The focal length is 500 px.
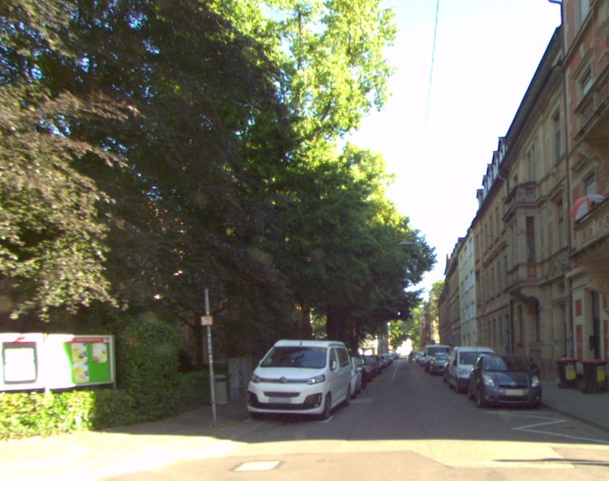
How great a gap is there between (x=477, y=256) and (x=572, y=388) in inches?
992

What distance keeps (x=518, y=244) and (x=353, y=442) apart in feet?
52.3

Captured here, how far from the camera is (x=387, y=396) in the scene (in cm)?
1805

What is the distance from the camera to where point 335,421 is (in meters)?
12.0

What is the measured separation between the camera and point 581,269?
13.7m

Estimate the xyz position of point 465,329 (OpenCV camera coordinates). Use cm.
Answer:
(1638, 867, 4832)

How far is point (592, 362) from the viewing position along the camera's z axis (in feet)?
43.7

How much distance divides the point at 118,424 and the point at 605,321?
44.6 feet

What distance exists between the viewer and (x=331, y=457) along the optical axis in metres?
7.59

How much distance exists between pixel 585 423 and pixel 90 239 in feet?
34.4

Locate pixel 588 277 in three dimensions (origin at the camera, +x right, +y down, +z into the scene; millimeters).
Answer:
(8418, 925, 13705)

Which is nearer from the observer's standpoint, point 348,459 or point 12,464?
point 348,459

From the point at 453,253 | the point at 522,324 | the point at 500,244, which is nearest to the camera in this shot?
the point at 522,324

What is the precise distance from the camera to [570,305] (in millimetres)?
17089

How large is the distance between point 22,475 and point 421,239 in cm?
4159

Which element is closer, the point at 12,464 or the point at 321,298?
the point at 12,464

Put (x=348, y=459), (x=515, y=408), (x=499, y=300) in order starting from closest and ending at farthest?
(x=348, y=459) → (x=515, y=408) → (x=499, y=300)

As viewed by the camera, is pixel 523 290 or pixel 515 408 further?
pixel 523 290

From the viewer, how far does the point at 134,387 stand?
11584 mm

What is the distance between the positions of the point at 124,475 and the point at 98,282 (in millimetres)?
4461

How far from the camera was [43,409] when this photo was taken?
33.7 feet

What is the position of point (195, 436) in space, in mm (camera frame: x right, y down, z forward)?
(-2204, 4041, 10366)

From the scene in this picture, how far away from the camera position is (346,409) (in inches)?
574
